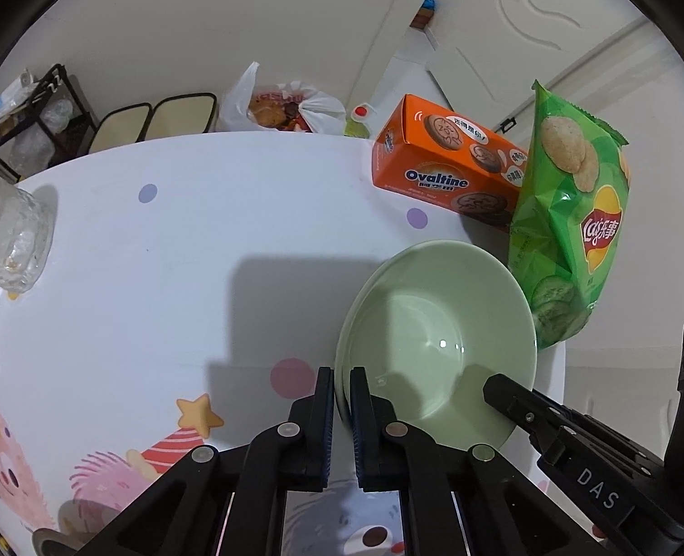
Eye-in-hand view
Find which of the spot at pixel column 302, row 162 and the spot at pixel column 364, row 446 lies farther from the camera.
Options: the spot at pixel column 302, row 162 | the spot at pixel column 364, row 446
the spot at pixel column 302, row 162
how far away is the spot at pixel column 210, row 408 from the camera in this shot
Options: 132mm | 67mm
132mm
Please compare the spot at pixel column 513, row 131 and the spot at pixel column 222, row 197 and say which is nearer to the camera.
Options: the spot at pixel column 222, row 197 | the spot at pixel column 513, row 131
the spot at pixel column 222, row 197
Give the depth of the spot at pixel column 456, row 286 relative to the camera.
Options: 320mm | 690mm | 148mm | 1489mm
148mm
From the spot at pixel column 311, row 201, how far is the spot at pixel column 222, row 197?
Options: 100mm | 179mm | 56mm
56mm
How far away from the viewer does the spot at pixel column 311, row 201 sit?
Options: 170mm | 96mm
170mm
How far is it from the spot at pixel column 513, row 131 over to the spot at pixel column 456, row 286?
Options: 140mm | 1191mm | 285mm | 583mm
1191mm
dist the spot at pixel column 210, row 408 to the spot at pixel column 364, row 446?
Options: 53mm | 107mm
107mm
